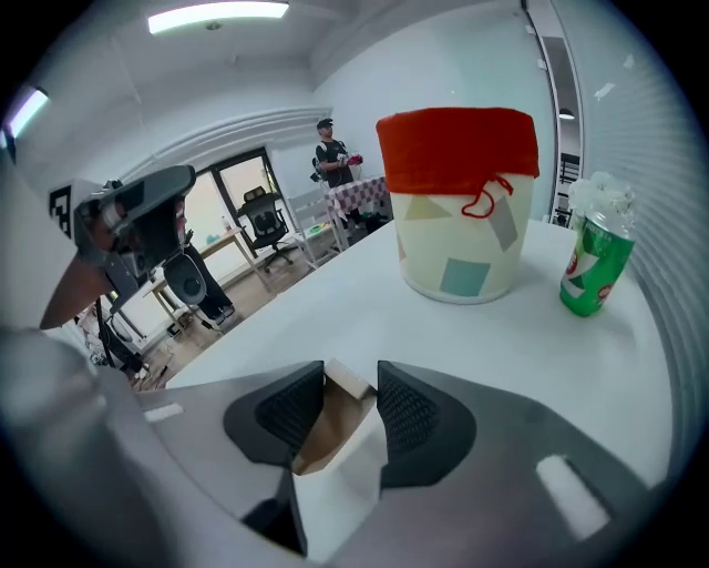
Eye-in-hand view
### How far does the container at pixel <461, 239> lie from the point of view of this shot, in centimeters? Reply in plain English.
The z-distance from the camera to the container at pixel <461, 239> is 13.9 centimeters.

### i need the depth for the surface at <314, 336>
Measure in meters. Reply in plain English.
The camera sees the surface at <314, 336> at a depth of 0.215 meters.

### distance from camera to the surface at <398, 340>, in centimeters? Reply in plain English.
In camera coordinates, the surface at <398, 340> has a depth of 18.1 centimeters.

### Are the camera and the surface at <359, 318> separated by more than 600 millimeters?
No.

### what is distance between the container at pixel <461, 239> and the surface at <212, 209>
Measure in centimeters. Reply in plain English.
Going straight from the container at pixel <461, 239> to the surface at <212, 209> covers 322.7 centimeters.

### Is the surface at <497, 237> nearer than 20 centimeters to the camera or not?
Yes.

